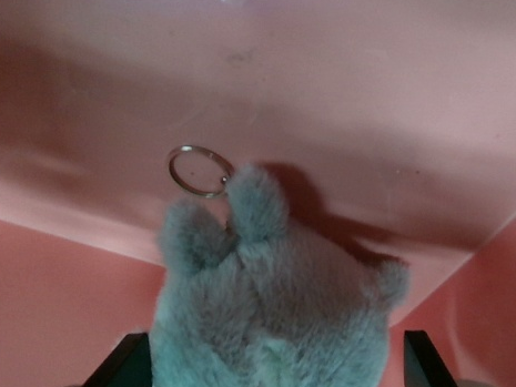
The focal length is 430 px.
**Question:** Would you say the end effector should go up or down, in its camera view, to point directly at the grey plush toy seen at [269, 336]?
**Answer:** Nudge it up.

